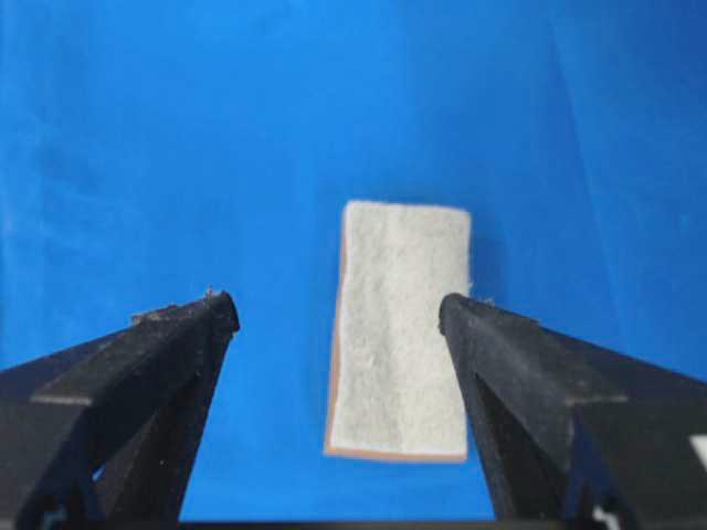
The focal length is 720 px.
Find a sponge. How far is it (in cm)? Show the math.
Pixel: (396, 405)
Endpoints: (394, 459), (411, 206)
Apparent size = sqrt((411 - 394)^2 + (459 - 206)^2) = 254 px
True size: about 11.2 cm
Distance = focal length * true size / apparent size = 720 * 11.2 / 254 = 31.7 cm
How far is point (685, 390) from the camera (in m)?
0.085
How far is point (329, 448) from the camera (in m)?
0.294
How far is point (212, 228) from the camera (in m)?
0.338
